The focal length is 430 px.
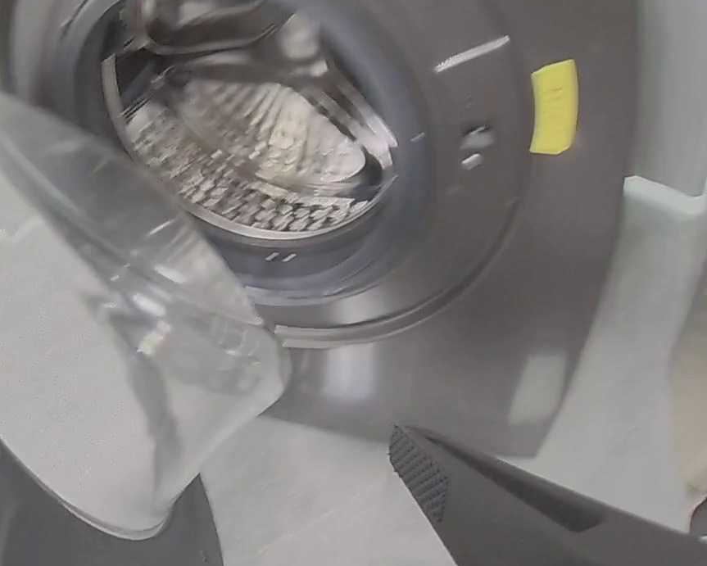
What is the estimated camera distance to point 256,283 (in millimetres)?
420

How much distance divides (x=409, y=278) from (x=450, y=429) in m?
0.256

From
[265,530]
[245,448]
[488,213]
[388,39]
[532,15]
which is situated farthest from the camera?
[245,448]

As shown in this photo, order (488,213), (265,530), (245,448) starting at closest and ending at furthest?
(488,213), (265,530), (245,448)

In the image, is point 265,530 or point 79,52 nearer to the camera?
point 79,52

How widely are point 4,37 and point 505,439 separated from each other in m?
0.687

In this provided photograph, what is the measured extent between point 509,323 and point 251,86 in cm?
45.1

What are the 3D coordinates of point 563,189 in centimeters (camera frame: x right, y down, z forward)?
(14.0, -5.5, 28.1)

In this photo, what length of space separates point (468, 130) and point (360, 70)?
0.255ft

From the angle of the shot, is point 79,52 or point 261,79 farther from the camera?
point 261,79

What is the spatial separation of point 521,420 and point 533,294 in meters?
0.204

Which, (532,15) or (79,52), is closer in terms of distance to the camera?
(532,15)

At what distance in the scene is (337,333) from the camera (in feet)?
1.451

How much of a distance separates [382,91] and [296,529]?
0.535m

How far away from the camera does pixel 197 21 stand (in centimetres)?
49.4

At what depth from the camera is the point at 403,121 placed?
0.271m

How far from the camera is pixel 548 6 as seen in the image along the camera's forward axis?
0.663 ft

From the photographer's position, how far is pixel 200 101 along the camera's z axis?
583 millimetres

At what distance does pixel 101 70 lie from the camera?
0.308 metres

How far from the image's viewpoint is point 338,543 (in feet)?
1.732

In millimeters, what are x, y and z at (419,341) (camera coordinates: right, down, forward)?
(62, 54, 421)

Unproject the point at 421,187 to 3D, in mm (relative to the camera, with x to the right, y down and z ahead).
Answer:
(49, -64, 306)

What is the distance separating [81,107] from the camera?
307 mm
